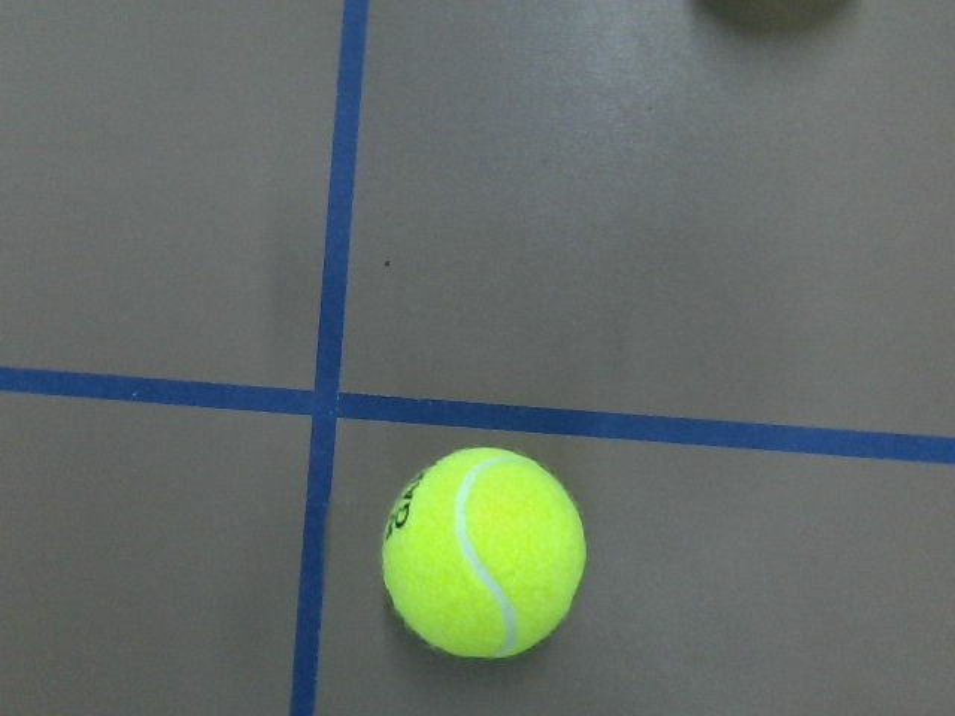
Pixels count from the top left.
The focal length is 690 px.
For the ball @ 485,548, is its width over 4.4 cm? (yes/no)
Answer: Yes
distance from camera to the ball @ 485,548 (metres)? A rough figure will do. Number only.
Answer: 0.21
